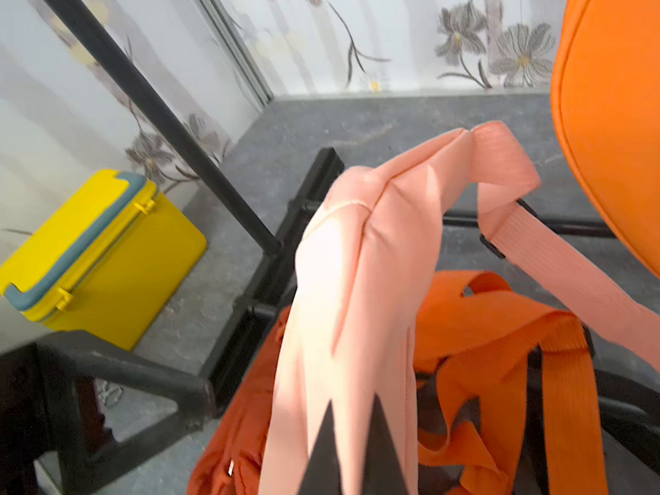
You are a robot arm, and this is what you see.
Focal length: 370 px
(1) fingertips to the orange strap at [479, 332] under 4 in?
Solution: no
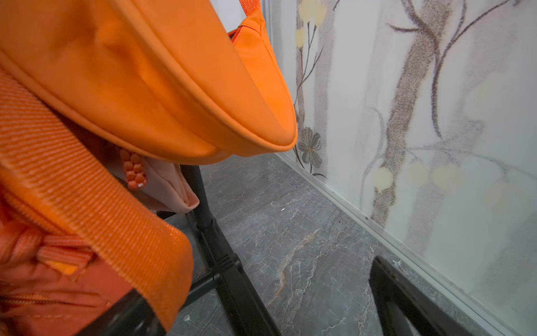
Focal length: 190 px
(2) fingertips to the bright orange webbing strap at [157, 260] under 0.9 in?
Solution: no
